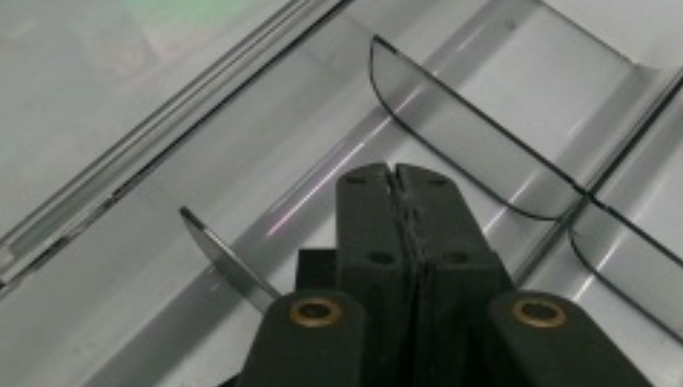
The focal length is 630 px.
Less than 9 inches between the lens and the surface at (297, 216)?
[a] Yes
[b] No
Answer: [a] Yes
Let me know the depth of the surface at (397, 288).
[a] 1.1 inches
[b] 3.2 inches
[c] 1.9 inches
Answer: [b] 3.2 inches
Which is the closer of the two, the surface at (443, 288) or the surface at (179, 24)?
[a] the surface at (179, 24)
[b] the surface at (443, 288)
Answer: [b] the surface at (443, 288)
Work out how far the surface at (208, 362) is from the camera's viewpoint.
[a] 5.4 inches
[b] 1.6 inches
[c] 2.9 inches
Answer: [a] 5.4 inches
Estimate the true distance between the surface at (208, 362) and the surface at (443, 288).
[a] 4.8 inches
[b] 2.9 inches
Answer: [b] 2.9 inches
